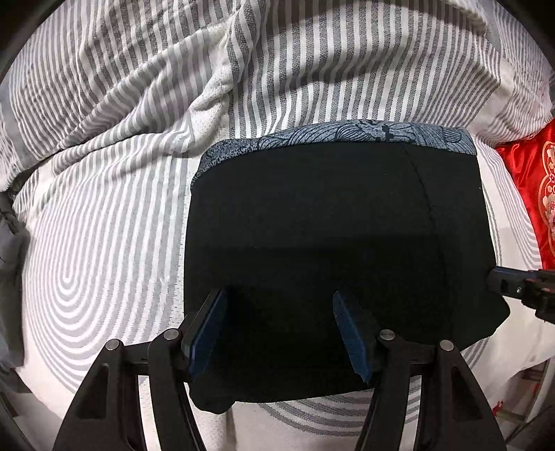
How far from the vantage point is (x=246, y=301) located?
11.2cm

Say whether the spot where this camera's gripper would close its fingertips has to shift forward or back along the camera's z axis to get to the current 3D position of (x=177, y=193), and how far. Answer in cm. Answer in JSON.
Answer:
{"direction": "forward", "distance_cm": 8.1}

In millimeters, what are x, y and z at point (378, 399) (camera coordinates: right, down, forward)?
(28, 46, 42)

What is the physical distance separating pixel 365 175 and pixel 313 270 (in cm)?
6.9

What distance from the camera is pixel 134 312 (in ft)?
0.539

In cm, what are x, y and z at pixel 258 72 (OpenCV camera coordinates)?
(-2.1, -17.8, 18.7)

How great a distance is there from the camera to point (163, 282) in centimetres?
18.0

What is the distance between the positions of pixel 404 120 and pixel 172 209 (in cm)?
29.9

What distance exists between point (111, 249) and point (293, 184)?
7.93 inches

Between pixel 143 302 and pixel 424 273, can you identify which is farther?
pixel 143 302

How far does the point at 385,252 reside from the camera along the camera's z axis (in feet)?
0.352

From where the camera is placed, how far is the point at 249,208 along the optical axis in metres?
0.132

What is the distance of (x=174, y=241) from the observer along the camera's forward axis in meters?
0.195

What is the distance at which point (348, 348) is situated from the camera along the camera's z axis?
78mm

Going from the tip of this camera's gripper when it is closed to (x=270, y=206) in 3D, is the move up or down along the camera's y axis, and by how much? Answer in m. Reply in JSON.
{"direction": "up", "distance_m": 0.051}

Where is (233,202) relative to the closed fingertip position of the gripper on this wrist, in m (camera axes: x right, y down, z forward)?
(-0.028, -0.055, 0.005)

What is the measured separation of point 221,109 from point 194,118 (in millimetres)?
34

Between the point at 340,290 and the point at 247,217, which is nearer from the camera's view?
the point at 340,290

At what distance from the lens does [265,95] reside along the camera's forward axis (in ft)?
0.676

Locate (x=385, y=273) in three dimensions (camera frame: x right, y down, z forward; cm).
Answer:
(5.8, 2.1, 10.4)

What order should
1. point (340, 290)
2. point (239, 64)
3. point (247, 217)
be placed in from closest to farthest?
1. point (340, 290)
2. point (247, 217)
3. point (239, 64)

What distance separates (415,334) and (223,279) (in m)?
0.115

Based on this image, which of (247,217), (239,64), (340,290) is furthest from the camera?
(239,64)

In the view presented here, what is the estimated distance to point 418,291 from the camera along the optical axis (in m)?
0.098

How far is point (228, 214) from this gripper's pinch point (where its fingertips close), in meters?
0.056

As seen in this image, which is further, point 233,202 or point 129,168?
point 129,168

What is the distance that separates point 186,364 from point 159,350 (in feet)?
0.036
